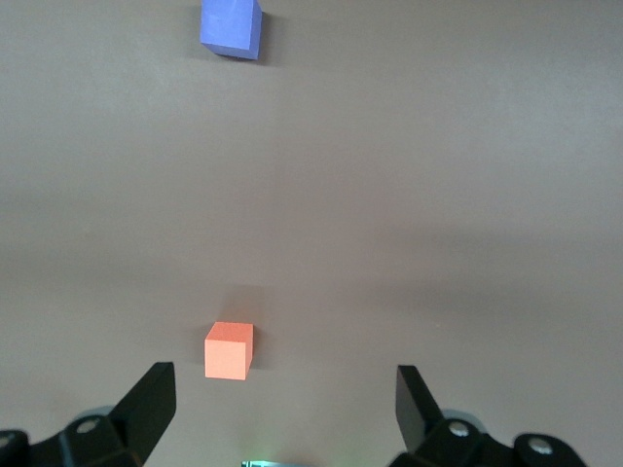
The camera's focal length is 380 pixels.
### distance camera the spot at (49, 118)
52.3 centimeters from the camera.

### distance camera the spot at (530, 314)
58.8 centimeters from the camera.

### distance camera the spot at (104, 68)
50.6 centimeters from the camera.

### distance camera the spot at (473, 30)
48.8 centimeters from the camera.

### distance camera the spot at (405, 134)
52.2 centimeters from the camera.

